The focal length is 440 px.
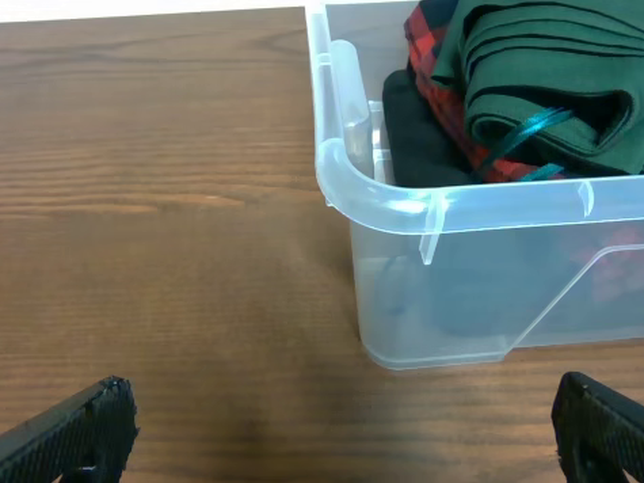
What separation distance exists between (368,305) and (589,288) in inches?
3.60

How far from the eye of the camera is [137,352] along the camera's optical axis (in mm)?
244

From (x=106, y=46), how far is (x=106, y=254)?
317 mm

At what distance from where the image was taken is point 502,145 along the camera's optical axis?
189mm

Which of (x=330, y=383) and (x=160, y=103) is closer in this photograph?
(x=330, y=383)

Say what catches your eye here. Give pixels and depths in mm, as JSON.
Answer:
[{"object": "green garment", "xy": [576, 91], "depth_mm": 165}]

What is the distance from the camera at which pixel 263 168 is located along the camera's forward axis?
1.131 ft

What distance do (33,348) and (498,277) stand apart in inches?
9.70

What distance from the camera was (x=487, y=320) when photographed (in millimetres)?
192

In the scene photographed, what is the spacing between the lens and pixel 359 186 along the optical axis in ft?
0.416

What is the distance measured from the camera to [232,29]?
516 mm

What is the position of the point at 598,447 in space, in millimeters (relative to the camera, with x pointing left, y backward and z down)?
(-50, -77, 37)

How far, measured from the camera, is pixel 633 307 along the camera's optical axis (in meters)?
0.195

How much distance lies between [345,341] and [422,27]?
235 mm

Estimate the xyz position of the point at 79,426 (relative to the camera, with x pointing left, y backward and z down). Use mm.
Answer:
(43, -78, 33)

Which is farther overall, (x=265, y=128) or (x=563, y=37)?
(x=265, y=128)

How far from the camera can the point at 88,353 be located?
0.799 ft

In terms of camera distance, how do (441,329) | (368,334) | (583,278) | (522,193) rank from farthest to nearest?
(368,334) → (441,329) → (583,278) → (522,193)
